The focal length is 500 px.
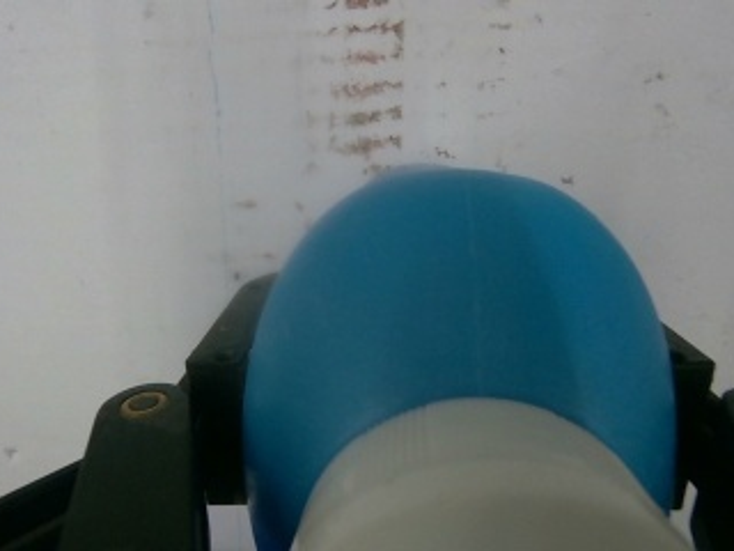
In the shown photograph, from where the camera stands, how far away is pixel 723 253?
228mm

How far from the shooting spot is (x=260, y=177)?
0.710ft

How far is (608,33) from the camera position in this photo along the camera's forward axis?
210 millimetres

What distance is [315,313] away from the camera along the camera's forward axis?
0.246ft

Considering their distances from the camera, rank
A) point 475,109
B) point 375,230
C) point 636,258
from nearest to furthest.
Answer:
point 375,230 < point 475,109 < point 636,258

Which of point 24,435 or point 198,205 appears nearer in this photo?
point 198,205

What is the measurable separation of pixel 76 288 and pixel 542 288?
0.738 feet

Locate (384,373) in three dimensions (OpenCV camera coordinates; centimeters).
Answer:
(0.2, 1.3, 6.8)

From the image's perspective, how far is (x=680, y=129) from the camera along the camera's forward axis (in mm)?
219

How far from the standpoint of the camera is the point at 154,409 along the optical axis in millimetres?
71

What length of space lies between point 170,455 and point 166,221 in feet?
0.586

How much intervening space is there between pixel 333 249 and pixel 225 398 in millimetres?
29

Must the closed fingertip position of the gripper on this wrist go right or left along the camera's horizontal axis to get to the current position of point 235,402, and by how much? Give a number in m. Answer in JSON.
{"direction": "left", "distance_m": 0.033}

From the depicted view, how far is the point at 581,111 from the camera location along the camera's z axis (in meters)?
0.213

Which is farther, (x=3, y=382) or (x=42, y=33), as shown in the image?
(x=3, y=382)

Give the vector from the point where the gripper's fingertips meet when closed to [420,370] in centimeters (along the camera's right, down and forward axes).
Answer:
(-0.5, 0.6, -4.5)

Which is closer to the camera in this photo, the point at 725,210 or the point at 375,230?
the point at 375,230

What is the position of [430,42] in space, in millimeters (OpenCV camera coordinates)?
(26, -96, 204)

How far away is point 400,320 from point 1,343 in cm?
24.8

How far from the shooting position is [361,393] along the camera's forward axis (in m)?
0.067

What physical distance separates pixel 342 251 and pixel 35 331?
222 mm

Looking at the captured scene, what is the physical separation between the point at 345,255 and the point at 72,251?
20.0 centimetres

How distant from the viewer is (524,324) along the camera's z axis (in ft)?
0.230

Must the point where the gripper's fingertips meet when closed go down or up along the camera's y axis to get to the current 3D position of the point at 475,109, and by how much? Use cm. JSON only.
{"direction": "up", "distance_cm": 7.7}

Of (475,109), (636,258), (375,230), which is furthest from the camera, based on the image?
(636,258)

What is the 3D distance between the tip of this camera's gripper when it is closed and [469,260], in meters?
0.040

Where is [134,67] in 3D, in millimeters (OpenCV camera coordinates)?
(-99, -88, 211)
